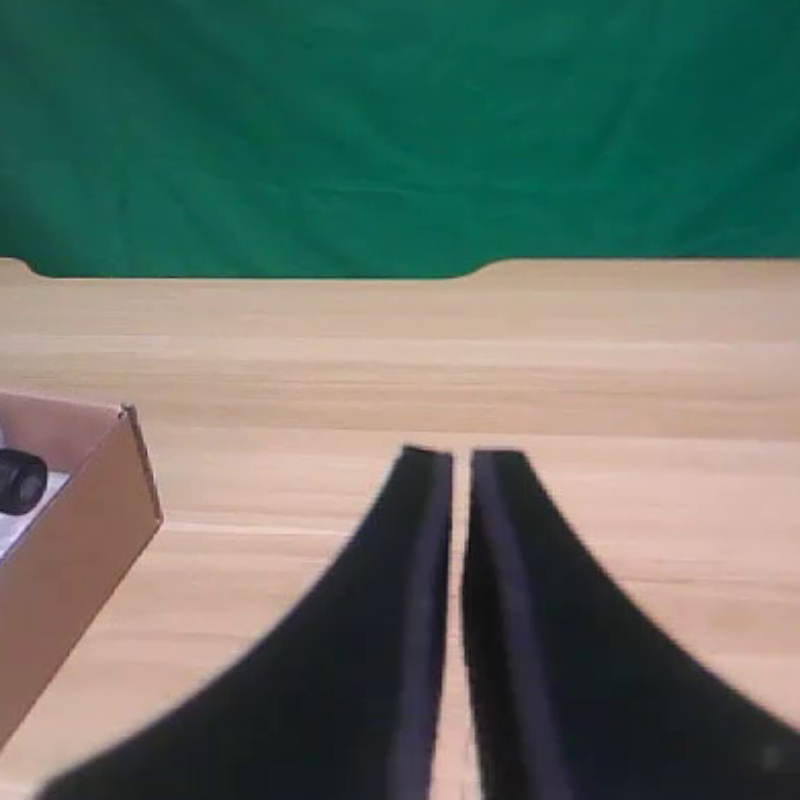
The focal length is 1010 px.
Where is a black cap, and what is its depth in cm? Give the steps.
Position in the image: (11, 475)
Edge pixels: (5, 511), (18, 451)
Span in the image = √((18 - 5)² + (511 - 451)²) = 61 px
Actual span ≈ 2.8 cm
Distance = focal length × actual span / span in the image = 1010 × 2.8 / 61 = 46.4 cm
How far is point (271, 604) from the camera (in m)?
0.487
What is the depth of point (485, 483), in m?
0.107
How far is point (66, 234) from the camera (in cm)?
111.0
